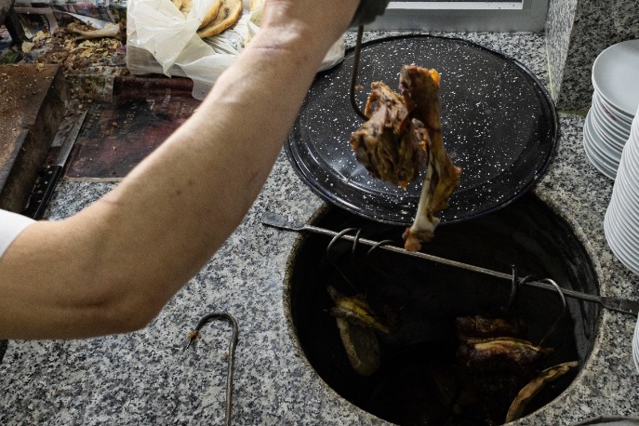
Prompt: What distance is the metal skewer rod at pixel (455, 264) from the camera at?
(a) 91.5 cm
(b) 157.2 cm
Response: a

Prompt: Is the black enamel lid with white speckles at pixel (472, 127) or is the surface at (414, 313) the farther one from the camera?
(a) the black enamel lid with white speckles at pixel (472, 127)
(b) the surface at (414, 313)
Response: b

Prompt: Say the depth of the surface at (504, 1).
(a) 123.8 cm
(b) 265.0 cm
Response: a

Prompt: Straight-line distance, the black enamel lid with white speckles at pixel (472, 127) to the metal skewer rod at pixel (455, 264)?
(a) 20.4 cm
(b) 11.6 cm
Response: a

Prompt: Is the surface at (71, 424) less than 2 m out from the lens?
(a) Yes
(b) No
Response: a

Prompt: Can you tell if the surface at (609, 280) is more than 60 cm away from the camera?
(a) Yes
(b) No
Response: a

